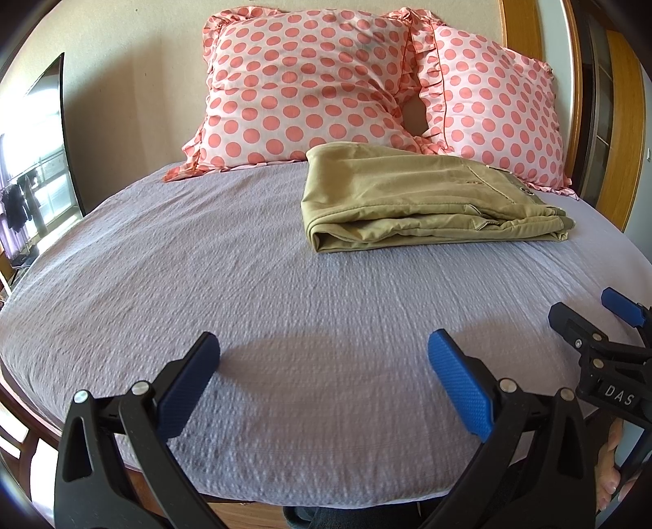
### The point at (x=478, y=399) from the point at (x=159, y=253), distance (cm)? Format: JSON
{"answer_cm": 23.3}

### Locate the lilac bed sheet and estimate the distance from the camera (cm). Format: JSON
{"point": [203, 285], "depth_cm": 15.4}

